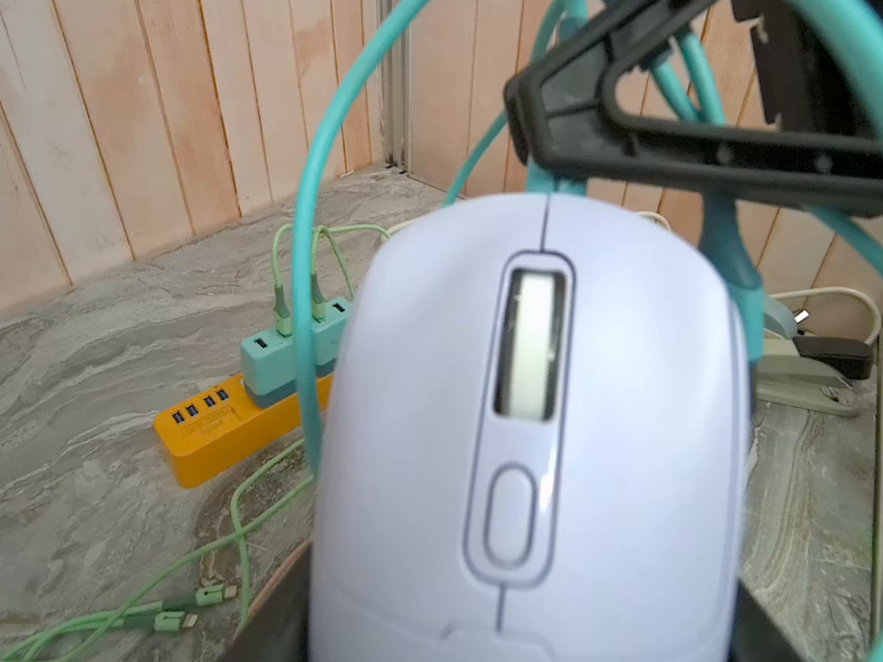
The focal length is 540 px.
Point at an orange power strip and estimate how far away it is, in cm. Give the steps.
Location: (215, 429)
Opposite edges: (211, 387), (246, 457)
Size in the image = √((246 - 211)² + (457 - 387)²) = 78 px
Physical size ≈ 5.4 cm
Distance = focal length · physical size / size in the image = 540 · 5.4 / 78 = 37.4 cm
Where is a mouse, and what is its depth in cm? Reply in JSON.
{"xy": [525, 567], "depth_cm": 5.6}
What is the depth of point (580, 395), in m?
0.06
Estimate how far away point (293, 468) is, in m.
0.39
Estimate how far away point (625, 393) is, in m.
0.06
